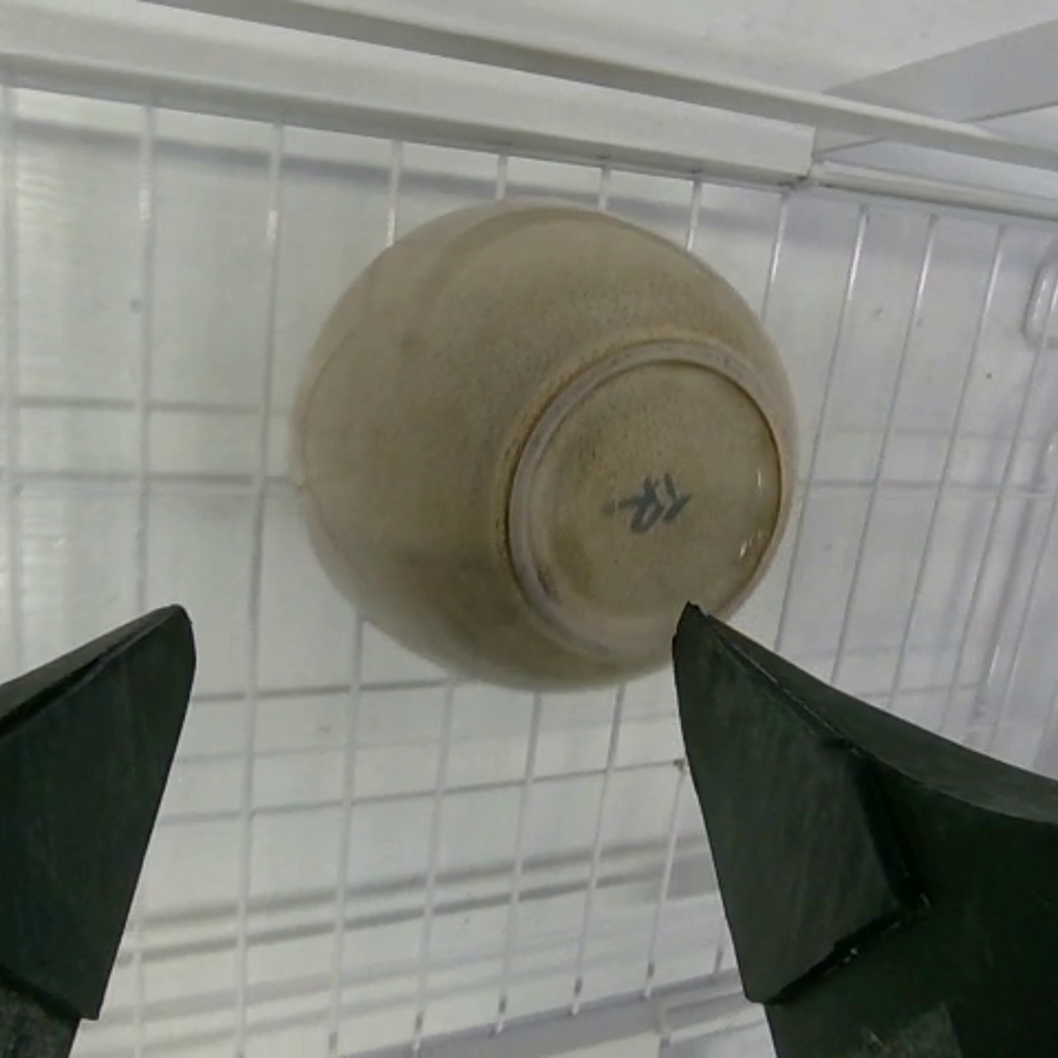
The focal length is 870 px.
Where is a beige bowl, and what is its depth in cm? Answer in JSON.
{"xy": [547, 417], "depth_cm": 15.2}
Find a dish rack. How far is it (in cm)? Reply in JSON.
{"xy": [42, 274], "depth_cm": 21.4}
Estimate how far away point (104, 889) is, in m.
0.115
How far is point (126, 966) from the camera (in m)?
0.271
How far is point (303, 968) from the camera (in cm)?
29.2
